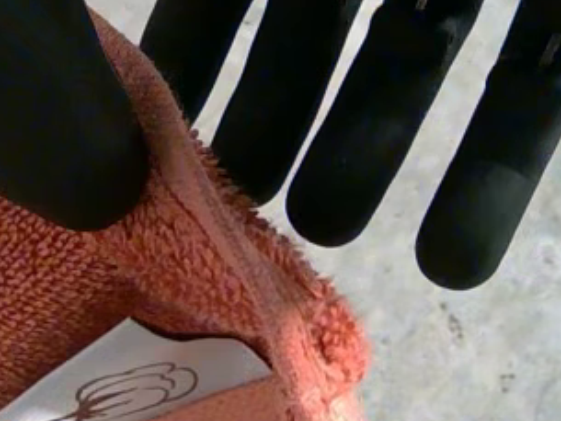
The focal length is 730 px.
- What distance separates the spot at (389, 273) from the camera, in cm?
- 67.5 cm
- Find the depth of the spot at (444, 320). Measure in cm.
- 68.3 cm
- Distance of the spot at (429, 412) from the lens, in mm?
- 649 mm
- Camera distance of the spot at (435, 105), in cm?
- 75.7 cm
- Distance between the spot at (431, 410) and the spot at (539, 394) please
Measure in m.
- 0.124 m
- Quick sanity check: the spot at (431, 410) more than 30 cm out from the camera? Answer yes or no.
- yes
